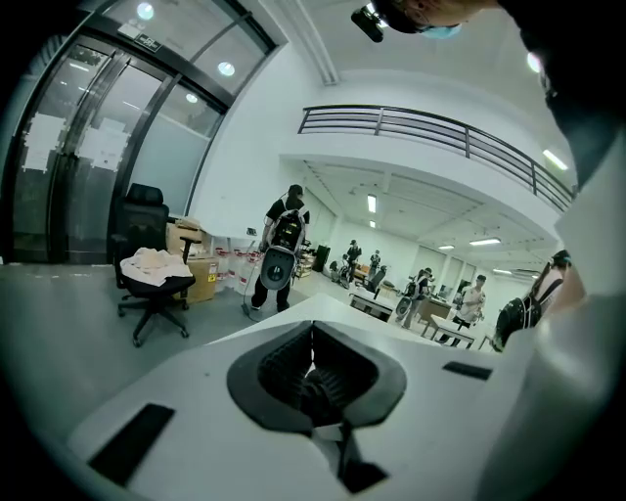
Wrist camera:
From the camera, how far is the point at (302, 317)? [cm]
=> 49.8
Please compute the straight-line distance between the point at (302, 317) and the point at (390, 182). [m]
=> 3.116
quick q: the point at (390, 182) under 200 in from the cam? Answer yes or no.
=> yes
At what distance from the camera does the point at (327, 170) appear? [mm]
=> 3156
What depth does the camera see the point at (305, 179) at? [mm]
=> 3386
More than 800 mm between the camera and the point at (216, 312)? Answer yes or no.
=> yes
